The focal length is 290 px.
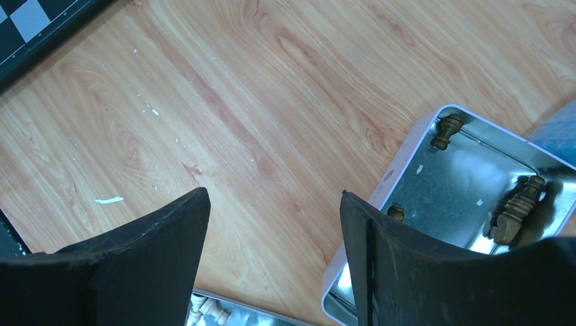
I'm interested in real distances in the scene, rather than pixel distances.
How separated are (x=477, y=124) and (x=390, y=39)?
11.0 cm

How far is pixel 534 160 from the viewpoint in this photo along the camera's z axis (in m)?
0.231

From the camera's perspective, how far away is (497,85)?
0.845 feet

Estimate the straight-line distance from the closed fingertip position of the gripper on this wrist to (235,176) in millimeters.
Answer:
147

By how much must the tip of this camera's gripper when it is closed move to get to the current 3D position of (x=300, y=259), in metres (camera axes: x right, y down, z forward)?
(0.021, 0.076, 0.130)

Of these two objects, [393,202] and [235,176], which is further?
[235,176]

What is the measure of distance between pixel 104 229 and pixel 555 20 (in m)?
0.473

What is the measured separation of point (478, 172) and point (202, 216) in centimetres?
24.4

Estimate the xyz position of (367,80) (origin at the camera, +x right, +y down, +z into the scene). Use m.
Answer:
(0.078, -0.076, 0.273)

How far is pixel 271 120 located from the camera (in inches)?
11.24

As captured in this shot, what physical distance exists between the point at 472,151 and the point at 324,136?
0.132 m

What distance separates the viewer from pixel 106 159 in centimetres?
31.0

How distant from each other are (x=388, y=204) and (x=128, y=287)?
0.236 metres

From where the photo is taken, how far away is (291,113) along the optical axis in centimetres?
28.3

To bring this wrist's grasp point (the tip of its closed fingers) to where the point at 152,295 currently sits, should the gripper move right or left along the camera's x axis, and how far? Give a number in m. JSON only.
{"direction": "left", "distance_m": 0.034}

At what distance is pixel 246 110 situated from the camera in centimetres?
28.9

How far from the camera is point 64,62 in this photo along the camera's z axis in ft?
1.047

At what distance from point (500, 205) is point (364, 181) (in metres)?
0.120

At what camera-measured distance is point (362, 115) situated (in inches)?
10.77

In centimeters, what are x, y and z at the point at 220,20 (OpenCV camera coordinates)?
(-6.6, -14.3, 29.5)

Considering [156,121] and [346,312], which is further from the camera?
[156,121]

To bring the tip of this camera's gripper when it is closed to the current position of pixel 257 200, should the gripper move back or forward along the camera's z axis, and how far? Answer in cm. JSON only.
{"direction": "forward", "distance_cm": 13.7}

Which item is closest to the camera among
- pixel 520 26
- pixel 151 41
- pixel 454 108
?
pixel 454 108

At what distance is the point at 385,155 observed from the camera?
10.63 inches

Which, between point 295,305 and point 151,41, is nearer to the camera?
point 295,305

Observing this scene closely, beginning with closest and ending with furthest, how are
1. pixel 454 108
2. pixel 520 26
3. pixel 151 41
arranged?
1. pixel 454 108
2. pixel 520 26
3. pixel 151 41

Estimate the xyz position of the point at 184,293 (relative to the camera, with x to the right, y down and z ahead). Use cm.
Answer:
(-3.9, 5.1, 11.3)
